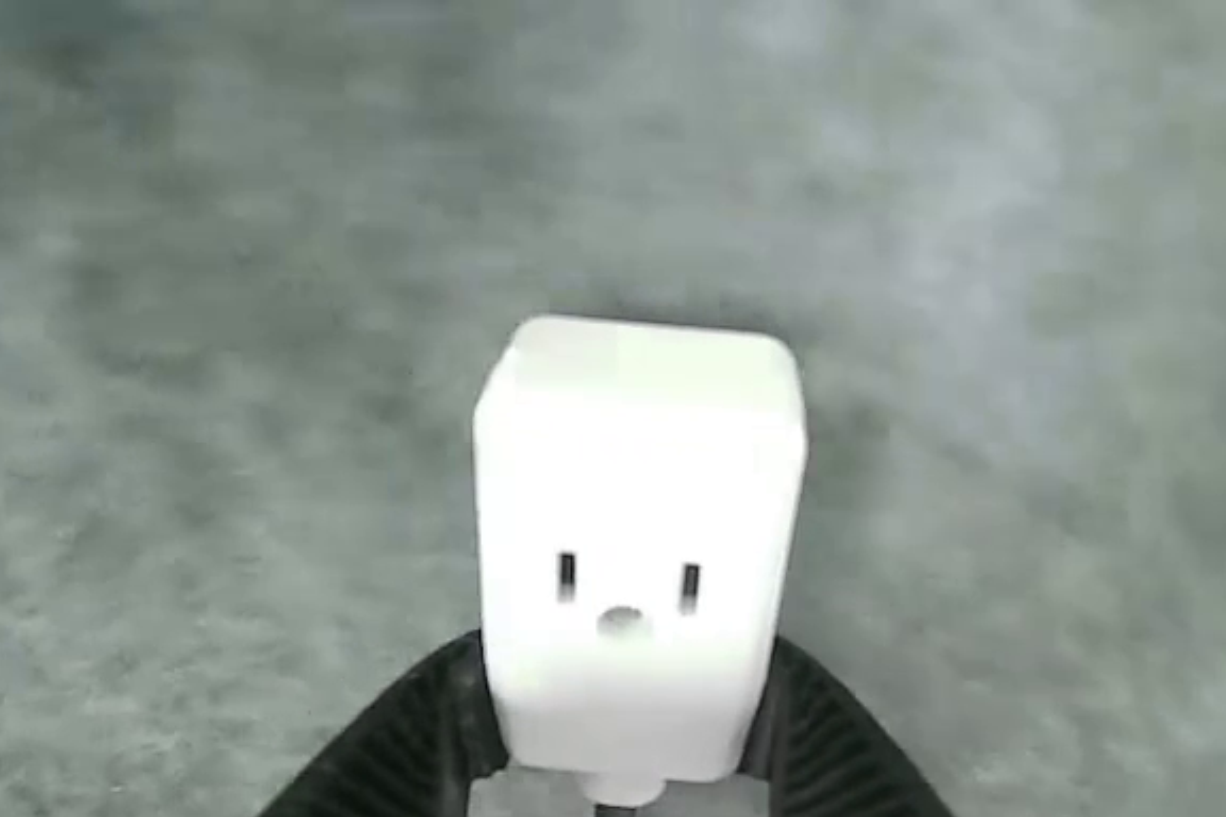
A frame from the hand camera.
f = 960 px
| the white plug near (643, 447) grasp width | 3.2 cm. |
